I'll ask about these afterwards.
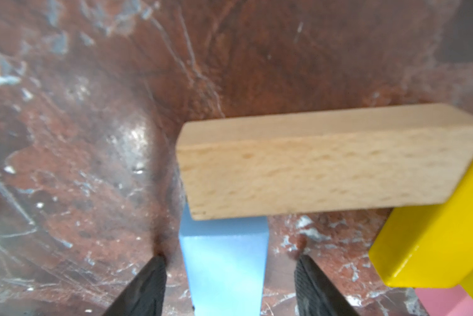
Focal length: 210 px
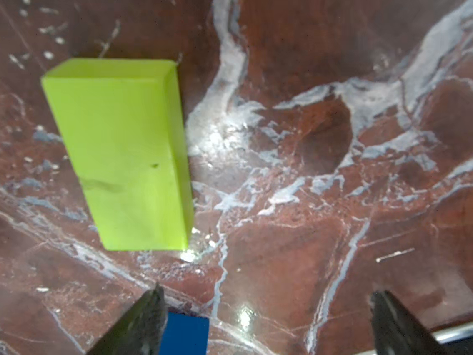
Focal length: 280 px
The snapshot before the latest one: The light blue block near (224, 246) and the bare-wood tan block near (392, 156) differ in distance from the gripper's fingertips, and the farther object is the bare-wood tan block.
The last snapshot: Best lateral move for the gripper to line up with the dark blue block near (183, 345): left.
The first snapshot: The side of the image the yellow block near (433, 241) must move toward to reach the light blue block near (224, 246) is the left.
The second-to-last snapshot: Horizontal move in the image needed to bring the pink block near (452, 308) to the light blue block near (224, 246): left.
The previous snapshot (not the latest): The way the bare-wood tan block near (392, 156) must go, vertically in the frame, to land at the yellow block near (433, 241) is down.
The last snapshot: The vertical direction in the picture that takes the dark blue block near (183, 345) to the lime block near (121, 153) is up.
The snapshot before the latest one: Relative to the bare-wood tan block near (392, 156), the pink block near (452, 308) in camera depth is farther.
